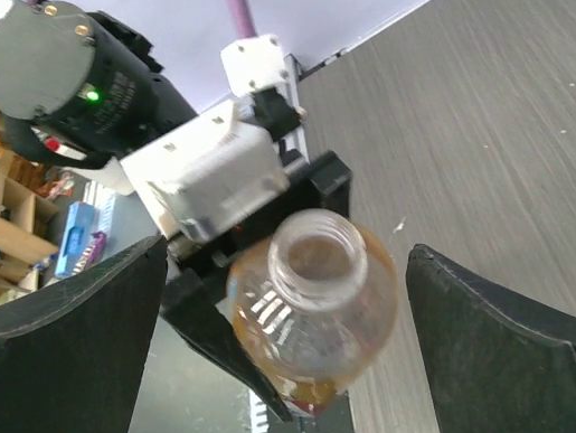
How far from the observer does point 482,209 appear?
44.0 cm

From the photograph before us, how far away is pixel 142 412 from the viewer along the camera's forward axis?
2.021 ft

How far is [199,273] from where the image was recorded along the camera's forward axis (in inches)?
8.61

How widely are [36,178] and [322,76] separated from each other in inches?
116.55

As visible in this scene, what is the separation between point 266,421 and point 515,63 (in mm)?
488

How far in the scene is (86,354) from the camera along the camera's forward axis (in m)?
0.094

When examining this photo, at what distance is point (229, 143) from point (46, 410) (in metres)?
0.093

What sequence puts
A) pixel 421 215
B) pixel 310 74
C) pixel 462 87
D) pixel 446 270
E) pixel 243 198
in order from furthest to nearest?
1. pixel 310 74
2. pixel 462 87
3. pixel 421 215
4. pixel 243 198
5. pixel 446 270

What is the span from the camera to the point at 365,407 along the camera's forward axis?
1.433 feet

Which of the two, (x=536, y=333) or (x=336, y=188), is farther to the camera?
(x=336, y=188)

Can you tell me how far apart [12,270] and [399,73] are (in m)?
2.684

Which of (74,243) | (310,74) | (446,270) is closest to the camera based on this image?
(446,270)

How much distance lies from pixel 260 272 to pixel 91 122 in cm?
10.3

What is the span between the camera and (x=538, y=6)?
1.613 feet

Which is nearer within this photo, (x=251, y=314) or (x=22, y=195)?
(x=251, y=314)

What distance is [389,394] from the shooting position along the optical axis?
1.402 ft

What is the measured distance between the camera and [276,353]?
0.159m

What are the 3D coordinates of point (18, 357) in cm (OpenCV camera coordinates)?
(-4.4, 2.3, 7.2)

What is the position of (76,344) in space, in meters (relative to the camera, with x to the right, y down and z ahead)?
(-0.043, 0.026, 0.090)

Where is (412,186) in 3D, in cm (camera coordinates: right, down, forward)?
(14.3, -3.5, 50.0)

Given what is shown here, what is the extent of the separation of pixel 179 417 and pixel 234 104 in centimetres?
52.1

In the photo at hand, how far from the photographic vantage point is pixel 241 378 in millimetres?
235
